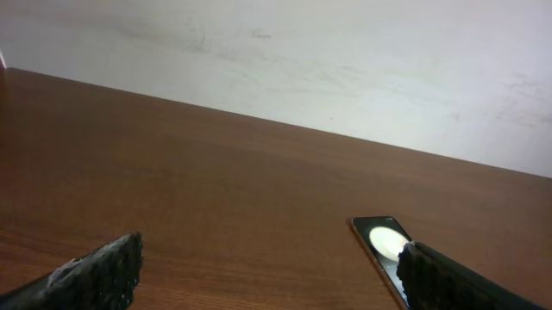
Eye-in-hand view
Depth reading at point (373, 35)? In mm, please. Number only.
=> 535
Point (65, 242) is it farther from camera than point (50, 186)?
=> No
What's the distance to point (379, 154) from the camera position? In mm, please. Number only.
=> 592
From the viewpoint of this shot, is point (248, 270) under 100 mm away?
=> No
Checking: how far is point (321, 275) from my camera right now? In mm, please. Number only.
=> 299
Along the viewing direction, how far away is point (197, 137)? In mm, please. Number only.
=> 497
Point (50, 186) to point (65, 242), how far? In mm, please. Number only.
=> 95
